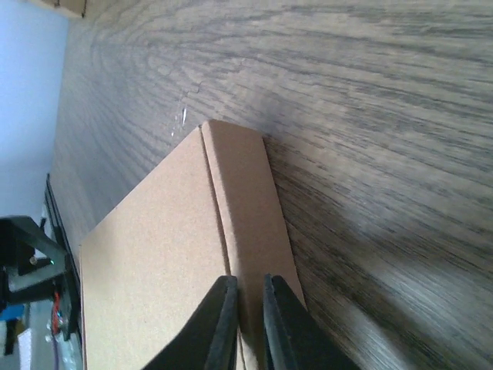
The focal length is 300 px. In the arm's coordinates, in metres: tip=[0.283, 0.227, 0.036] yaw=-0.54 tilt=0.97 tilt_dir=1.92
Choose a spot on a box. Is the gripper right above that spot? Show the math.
Box: at (202, 220)
Going straight down, the gripper lands at: (250, 293)
Offset right in the image ~ -0.018 m
Offset up in the image ~ 0.023 m
Image right, in the arm's axes = (cos(yaw), sin(yaw)) = (cos(-0.54), sin(-0.54)) = (0.858, -0.514)
Image up, in the arm's axes = (-sin(yaw), cos(yaw)) = (0.514, 0.858)
Move = offset right * image right + offset up * image up = -0.018 * (0.858, -0.514) + 0.023 * (0.514, 0.858) = (-0.004, 0.029) m
Target = tip + move = (0.283, 0.227) + (-0.004, 0.029) = (0.279, 0.256) m
Length of the move = sqrt((-0.004)**2 + 0.029**2) = 0.029 m
Lined up (within 0.02 m)? 0.029 >= 0.02, so no
